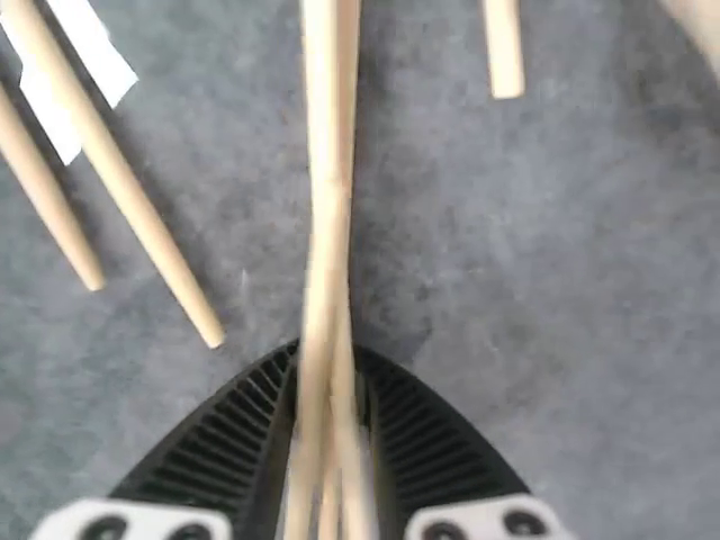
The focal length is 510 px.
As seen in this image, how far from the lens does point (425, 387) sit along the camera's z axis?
10.6 cm

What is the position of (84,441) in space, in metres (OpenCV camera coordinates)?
(-0.067, 0.044, 0.128)

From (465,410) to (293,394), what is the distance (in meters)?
0.04

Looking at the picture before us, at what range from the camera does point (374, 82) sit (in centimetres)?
9.6

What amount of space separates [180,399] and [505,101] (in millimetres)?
98

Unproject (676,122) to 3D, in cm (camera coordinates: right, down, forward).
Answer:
(6.3, -2.7, 9.9)

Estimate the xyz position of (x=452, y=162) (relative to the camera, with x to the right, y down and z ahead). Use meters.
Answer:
(0.020, -0.020, 0.102)

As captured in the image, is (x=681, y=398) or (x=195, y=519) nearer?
(x=195, y=519)

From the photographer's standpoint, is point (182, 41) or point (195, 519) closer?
point (195, 519)

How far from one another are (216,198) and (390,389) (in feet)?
0.17

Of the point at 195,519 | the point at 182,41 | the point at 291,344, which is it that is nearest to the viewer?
the point at 195,519

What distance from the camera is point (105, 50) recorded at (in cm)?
9.3

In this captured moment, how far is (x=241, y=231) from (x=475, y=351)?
0.196 feet

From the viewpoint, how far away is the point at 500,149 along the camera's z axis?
0.10 meters

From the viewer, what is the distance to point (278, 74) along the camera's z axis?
0.313 ft

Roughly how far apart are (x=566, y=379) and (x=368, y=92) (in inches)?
3.17

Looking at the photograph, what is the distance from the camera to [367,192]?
0.10 metres

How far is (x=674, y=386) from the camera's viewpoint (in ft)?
0.40

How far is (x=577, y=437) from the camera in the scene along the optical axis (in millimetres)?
129

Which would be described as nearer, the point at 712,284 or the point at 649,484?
the point at 712,284

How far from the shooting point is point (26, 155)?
0.320ft

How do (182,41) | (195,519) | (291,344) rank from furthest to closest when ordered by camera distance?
(291,344) > (182,41) > (195,519)

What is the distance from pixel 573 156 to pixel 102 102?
0.300 ft
